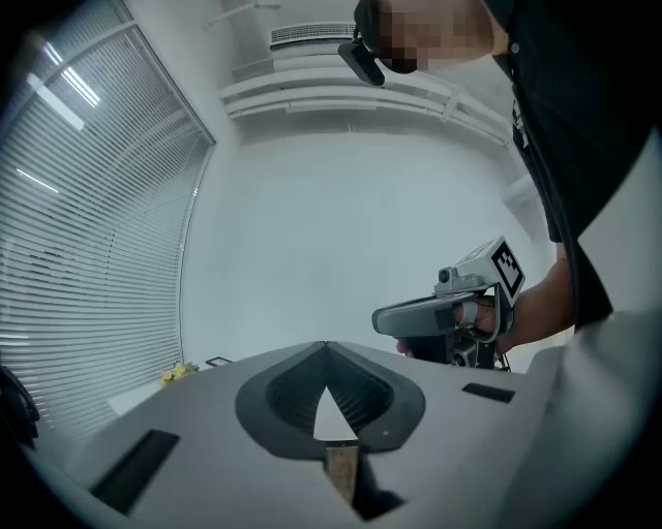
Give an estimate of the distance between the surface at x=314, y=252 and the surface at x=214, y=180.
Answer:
1.006 m.
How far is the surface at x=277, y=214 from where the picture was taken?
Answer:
1.086 m.
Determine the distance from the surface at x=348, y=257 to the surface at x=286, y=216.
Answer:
0.538 m.
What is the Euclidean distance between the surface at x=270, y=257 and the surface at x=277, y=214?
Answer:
0.330 m.
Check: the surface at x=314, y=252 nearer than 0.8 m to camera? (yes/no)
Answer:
No.
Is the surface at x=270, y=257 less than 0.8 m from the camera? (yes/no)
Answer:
No.
